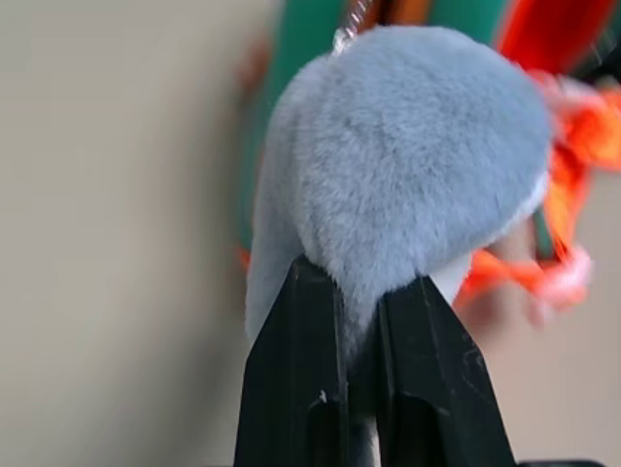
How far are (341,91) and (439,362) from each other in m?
0.072

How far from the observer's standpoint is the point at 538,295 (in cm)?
26.2

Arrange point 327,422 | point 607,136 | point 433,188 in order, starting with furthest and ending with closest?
point 607,136 > point 433,188 > point 327,422

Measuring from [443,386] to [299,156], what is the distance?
0.222 feet

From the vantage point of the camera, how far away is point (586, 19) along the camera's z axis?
237 millimetres

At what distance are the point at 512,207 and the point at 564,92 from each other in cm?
15.9

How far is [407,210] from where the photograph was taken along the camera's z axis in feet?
0.406

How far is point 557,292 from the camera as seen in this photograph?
25.9 centimetres

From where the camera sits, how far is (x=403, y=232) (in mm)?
122

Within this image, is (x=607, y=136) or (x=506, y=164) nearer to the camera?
(x=506, y=164)

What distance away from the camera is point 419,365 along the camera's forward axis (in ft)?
0.306

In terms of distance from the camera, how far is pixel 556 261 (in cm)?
26.8

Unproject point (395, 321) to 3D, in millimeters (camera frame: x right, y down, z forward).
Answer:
(16, 16, 107)

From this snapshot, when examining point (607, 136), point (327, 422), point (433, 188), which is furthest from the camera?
point (607, 136)

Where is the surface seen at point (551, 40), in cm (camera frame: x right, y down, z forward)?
(10.4, -8.3, 24.8)

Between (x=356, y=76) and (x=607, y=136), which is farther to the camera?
(x=607, y=136)

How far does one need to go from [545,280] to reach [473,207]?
0.152 metres

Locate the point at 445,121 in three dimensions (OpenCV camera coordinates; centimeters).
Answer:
(3.0, -2.5, 13.0)

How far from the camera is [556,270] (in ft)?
0.862

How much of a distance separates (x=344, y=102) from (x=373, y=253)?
38mm

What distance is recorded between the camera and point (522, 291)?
0.339 meters

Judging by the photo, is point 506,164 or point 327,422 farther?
point 506,164
